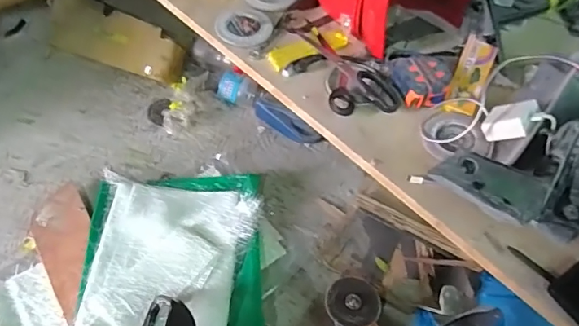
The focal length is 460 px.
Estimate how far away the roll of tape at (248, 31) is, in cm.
81.5
